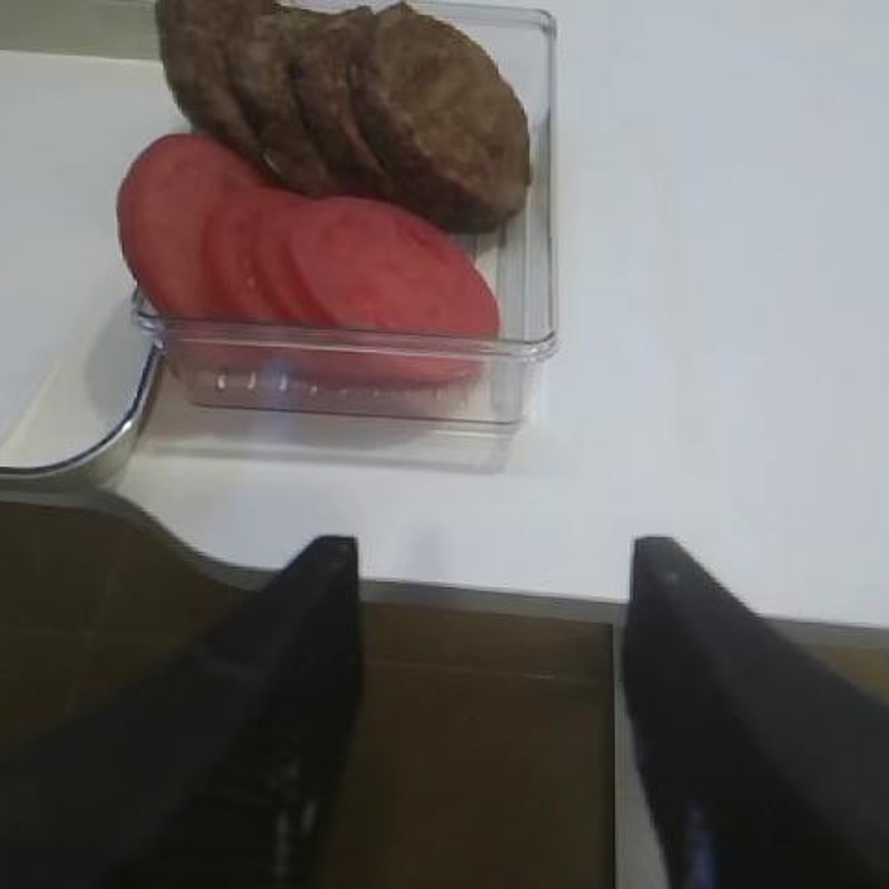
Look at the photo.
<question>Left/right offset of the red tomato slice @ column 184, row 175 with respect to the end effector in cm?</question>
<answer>left by 10.3 centimetres</answer>
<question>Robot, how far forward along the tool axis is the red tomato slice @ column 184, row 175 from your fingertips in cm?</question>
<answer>approx. 20.7 centimetres</answer>
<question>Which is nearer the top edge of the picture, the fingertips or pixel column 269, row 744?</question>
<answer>the fingertips</answer>
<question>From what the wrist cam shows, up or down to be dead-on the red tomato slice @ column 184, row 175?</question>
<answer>up</answer>
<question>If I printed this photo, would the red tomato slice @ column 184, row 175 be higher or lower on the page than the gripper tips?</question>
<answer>higher</answer>
